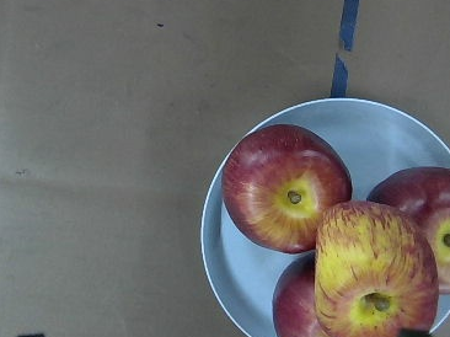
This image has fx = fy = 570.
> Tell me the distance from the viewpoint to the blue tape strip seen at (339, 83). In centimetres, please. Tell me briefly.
Somewhere near 39.1cm.
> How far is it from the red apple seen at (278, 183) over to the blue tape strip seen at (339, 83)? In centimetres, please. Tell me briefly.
Just about 10.5cm.
